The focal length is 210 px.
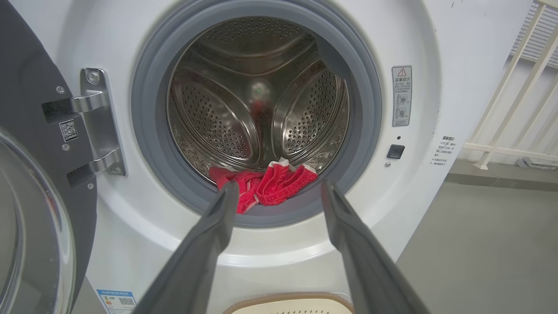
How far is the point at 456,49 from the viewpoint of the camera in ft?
0.78

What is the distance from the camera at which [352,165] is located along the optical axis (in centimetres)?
32.0

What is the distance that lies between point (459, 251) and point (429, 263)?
0.17m

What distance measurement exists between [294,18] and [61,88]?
23.9cm

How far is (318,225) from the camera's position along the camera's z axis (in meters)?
0.37

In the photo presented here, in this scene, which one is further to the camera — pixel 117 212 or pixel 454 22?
pixel 117 212

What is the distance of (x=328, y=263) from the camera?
1.287ft

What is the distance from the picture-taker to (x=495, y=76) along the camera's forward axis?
25.8 centimetres

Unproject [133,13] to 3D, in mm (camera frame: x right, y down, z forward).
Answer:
(-148, -142, 205)

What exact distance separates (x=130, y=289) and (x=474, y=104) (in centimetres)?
63.8

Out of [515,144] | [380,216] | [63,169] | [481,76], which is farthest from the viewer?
[515,144]

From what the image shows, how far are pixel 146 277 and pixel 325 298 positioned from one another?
34.2cm

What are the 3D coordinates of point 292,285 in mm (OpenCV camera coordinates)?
(26, 260, 412)

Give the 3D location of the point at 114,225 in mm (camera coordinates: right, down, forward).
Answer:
(-246, 108, 306)

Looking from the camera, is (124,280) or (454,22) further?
(124,280)

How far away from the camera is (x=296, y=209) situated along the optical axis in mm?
356

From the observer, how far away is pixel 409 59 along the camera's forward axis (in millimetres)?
256

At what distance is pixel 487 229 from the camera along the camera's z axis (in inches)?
34.64

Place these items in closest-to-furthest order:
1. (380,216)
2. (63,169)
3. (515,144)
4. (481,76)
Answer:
(63,169) < (481,76) < (380,216) < (515,144)

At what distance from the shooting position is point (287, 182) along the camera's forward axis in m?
0.40

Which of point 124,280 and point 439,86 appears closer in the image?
point 439,86

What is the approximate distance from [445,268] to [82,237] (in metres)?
0.94

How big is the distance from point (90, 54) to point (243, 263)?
1.216 feet
